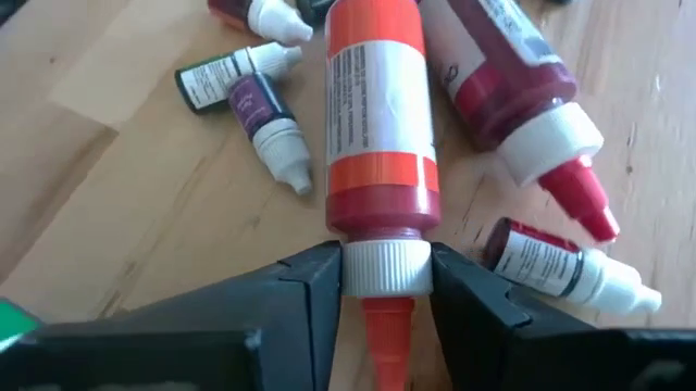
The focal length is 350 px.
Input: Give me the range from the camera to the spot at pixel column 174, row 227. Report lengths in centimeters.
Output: That's 12.9cm.
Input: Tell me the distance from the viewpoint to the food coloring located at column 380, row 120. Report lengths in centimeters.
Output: 10.1cm, roughly.
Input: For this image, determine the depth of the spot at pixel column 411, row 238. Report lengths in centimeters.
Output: Roughly 9.8cm.
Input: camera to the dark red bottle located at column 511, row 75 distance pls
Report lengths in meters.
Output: Looks like 0.108m.
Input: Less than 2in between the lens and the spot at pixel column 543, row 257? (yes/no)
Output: No
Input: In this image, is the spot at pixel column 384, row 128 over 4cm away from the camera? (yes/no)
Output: Yes
